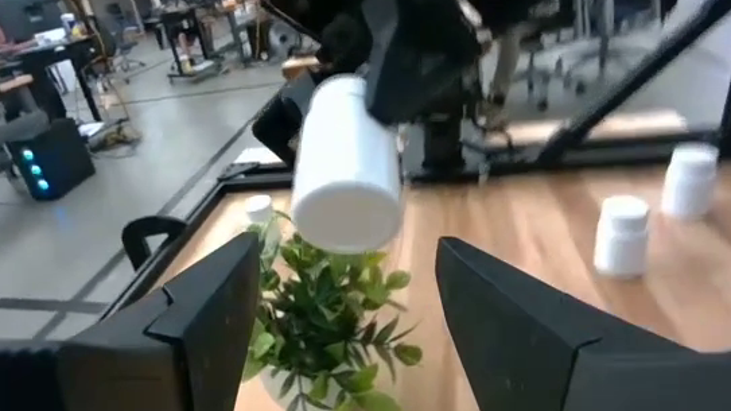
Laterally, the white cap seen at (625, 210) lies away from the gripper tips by 11 inches right.
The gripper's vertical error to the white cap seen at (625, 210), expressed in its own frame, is 4 inches down.
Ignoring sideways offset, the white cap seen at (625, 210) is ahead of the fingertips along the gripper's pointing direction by 10 inches.
